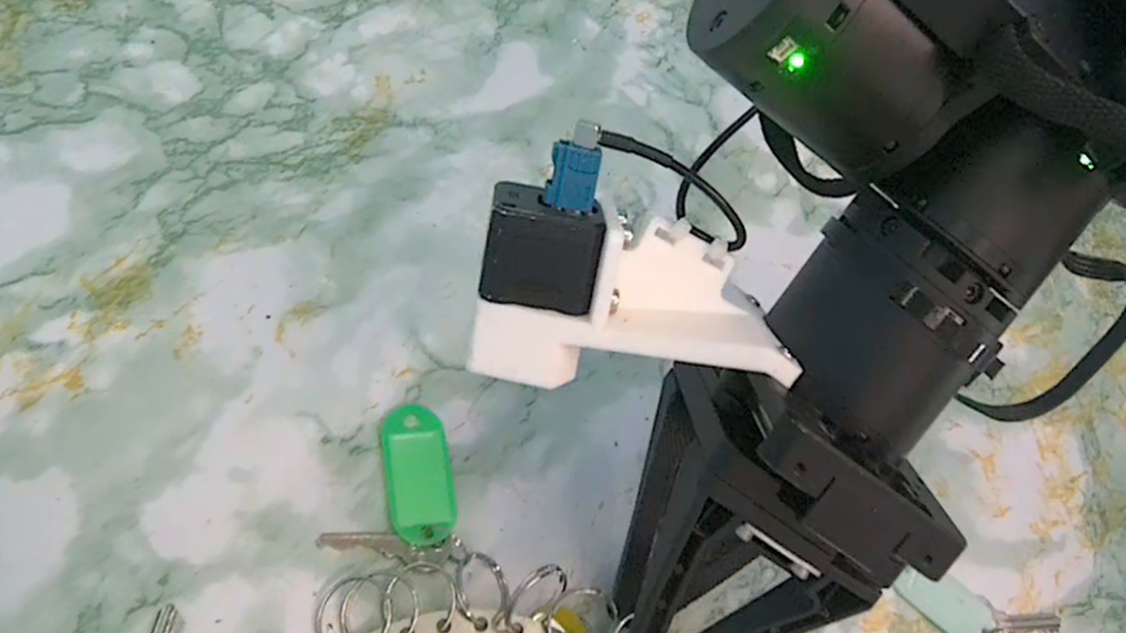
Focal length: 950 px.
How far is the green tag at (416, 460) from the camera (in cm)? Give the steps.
True size ≈ 4.5 cm
Endpoints: (410, 404), (426, 545)
Size in pixels = √((426 - 410)² + (545 - 404)²) = 142 px
Distance from the camera = focal length × true size / size in pixels = 950 × 4.5 / 142 = 30.1 cm
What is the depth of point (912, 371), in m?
0.26
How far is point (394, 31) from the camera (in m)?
0.45
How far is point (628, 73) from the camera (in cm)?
49.7
